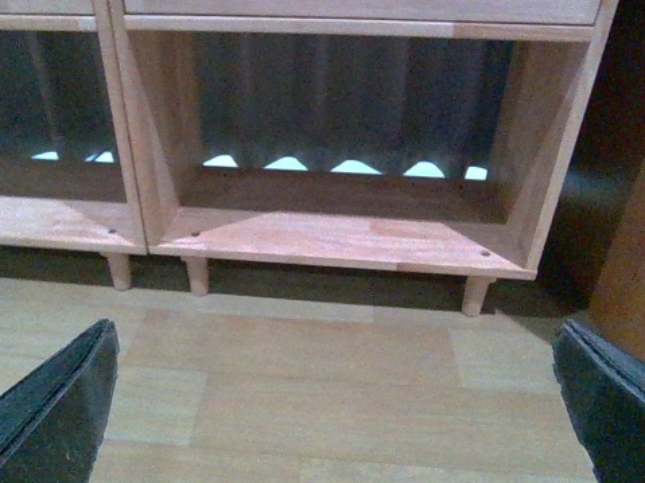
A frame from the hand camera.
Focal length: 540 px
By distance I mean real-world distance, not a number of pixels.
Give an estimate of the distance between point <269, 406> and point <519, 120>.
approximately 23.2 inches
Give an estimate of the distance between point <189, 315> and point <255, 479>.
approximately 12.0 inches
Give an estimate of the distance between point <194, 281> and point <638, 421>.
approximately 33.8 inches
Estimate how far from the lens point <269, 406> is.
approximately 29.3 inches
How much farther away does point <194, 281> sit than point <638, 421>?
approximately 32.2 inches
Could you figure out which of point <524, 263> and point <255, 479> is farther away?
point <524, 263>
